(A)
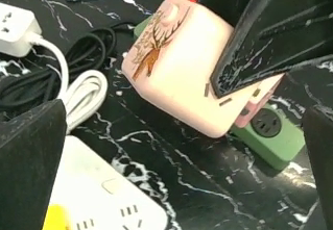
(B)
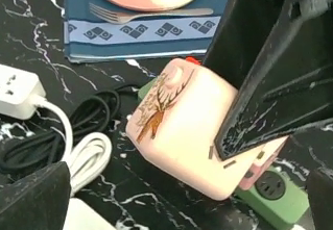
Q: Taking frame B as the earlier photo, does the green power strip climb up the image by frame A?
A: yes
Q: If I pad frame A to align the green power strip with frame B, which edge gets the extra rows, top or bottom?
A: top
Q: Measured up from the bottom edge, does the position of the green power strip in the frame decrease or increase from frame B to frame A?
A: increase
